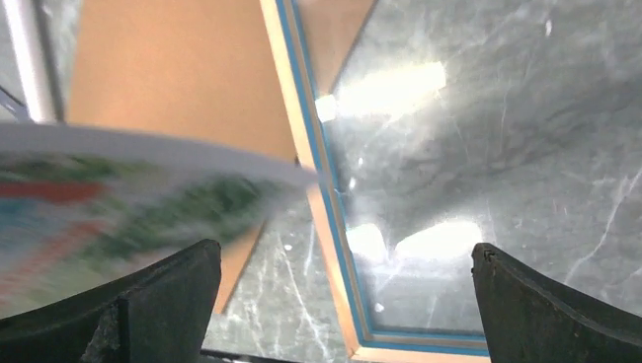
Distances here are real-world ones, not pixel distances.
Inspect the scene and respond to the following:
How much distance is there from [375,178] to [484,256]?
0.23m

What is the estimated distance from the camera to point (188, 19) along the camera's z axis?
41.4 cm

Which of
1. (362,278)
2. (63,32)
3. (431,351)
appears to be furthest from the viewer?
(63,32)

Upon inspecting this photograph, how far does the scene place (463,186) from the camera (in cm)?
31.8

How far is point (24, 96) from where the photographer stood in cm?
60.1

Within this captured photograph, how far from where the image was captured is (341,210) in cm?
38.4

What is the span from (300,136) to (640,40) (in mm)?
248

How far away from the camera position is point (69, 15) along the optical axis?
507 millimetres

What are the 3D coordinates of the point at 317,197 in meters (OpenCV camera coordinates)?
(-0.002, 0.015, 0.387)

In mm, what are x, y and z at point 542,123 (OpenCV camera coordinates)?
(150, -39, 278)

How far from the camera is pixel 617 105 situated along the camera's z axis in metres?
0.25

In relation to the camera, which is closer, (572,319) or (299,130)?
(572,319)

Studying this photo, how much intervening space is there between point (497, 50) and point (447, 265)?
0.17m

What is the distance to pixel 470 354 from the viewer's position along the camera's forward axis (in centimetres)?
32.9

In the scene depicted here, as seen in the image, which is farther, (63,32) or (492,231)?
(63,32)

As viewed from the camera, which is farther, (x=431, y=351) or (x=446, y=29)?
(x=431, y=351)

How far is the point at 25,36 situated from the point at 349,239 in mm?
444

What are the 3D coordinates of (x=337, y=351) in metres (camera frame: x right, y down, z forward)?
(0.017, 0.173, 0.430)

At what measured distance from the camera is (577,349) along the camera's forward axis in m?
0.07

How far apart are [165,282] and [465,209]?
26.0 centimetres

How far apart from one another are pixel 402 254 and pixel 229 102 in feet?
0.70

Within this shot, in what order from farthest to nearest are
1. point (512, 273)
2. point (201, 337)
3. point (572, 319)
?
point (201, 337) > point (512, 273) > point (572, 319)

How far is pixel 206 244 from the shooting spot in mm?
138
